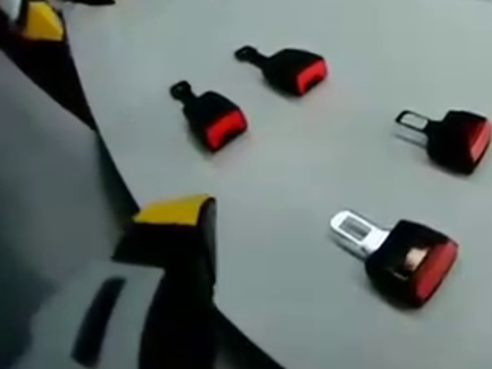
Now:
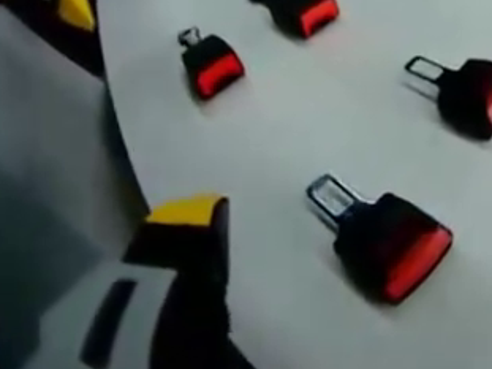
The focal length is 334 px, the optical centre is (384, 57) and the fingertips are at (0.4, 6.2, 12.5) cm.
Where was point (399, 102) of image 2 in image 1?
[391, 149]
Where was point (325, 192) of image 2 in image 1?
[345, 225]
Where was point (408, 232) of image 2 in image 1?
[424, 248]
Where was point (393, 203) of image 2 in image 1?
[408, 227]
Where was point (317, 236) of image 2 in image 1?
[344, 262]
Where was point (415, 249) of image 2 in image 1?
[433, 260]
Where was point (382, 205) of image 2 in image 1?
[398, 230]
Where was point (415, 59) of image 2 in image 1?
[403, 113]
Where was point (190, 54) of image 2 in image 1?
[191, 109]
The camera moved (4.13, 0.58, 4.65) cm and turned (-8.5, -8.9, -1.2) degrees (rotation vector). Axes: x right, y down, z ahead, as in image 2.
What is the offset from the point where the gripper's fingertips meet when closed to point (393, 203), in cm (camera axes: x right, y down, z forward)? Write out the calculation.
Same point in image 1: (408, 227)
Lens distortion: noticeable, but triangulation still works here
With the camera's turn undone = (408, 227) rotated by (8.5, 8.9, 1.2) degrees = (455, 172)
Disparity in x = 455 - 393 = 62 px
Pixels from centre = 455 - 384 = 71 px
Depth = (focal length × move right - pixels from centre × move ahead) / disparity = (334 × 4.13 - 71 × 4.65) / 62 = (1379.42 - 330.15) / 62 = 1049.27 / 62 = 16.9 cm
Right of the camera ≈ 0.5 cm
Down from the camera ≈ 7.9 cm
From the fingertips = (right, down, depth) - fingertips = (0.5, 7.9, 16.9) - (0.4, 6.2, 12.5) = (0.1, 1.7, 4.4) cm
Would the fingertips close on that exact spot? no
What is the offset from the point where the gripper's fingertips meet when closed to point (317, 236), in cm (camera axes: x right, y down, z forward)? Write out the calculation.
Same point in image 1: (344, 262)
Lens distortion: noticeable, but triangulation still works here
With the camera's turn undone = (344, 262) rotated by (8.5, 8.9, 1.2) degrees = (394, 198)
Disparity in x = 394 - 317 = 77 px
Pixels from centre = 394 - 384 = 10 px
Depth = (focal length × move right - pixels from centre × move ahead) / disparity = (334 × 4.13 - 10 × 4.65) / 77 = (1379.42 - 46.5) / 77 = 1332.92 / 77 = 17.3 cm
Right of the camera ≈ -4.0 cm
Down from the camera ≈ 10.5 cm
From the fingertips = (right, down, depth) - fingertips = (-4.0, 10.5, 17.3) - (0.4, 6.2, 12.5) = (-4.4, 4.3, 4.8) cm
Would the fingertips close on that exact spot? no
